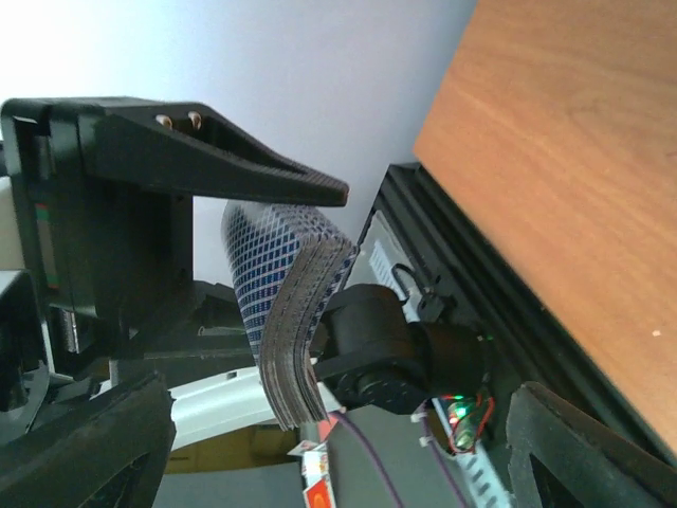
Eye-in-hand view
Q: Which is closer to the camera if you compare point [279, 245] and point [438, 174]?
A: Point [279, 245].
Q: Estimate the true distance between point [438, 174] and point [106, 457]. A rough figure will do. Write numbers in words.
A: Forty-three centimetres.
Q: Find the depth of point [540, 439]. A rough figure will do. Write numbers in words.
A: Eight centimetres.
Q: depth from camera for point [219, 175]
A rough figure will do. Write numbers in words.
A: Thirteen centimetres.
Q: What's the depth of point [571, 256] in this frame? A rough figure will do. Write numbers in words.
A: Twenty-nine centimetres.
